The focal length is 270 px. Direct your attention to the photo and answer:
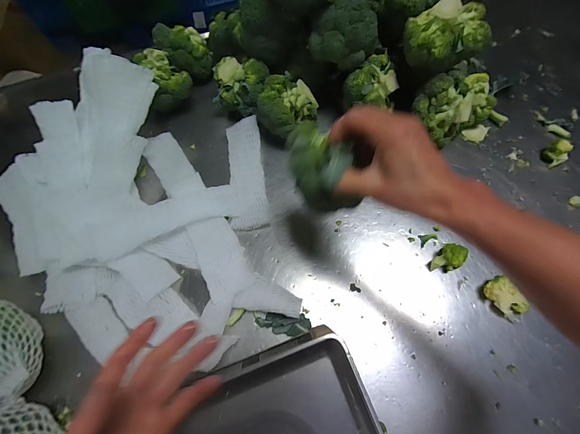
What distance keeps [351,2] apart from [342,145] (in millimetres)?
342

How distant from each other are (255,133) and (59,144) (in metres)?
0.36

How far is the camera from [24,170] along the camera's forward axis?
520 millimetres

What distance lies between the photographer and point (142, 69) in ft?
1.64

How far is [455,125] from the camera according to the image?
0.54 meters

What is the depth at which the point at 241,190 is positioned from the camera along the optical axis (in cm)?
52.6

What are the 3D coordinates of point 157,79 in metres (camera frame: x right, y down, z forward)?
(-0.257, -0.266, 0.531)

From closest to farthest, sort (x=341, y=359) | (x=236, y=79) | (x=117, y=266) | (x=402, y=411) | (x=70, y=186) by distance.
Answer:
(x=341, y=359), (x=402, y=411), (x=117, y=266), (x=70, y=186), (x=236, y=79)

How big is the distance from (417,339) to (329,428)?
20.1cm

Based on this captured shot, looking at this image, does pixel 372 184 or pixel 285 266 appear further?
pixel 285 266

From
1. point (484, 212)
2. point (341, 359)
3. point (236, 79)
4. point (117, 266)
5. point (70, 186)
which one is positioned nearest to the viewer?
point (484, 212)

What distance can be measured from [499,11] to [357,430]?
99.4cm

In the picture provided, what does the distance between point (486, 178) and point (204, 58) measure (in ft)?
2.07

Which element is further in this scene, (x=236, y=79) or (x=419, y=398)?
(x=236, y=79)

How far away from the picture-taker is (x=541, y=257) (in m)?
0.21

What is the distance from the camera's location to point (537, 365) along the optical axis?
39.3 centimetres

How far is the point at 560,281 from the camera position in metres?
0.20

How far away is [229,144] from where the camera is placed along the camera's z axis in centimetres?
57.6

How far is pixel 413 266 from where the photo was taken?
47.2 cm

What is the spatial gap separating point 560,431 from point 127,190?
0.74 m

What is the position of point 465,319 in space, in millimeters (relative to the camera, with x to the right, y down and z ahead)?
(274, 160, 429)

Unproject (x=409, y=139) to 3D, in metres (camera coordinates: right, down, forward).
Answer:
(0.100, -0.065, 0.230)

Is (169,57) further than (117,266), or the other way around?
(169,57)
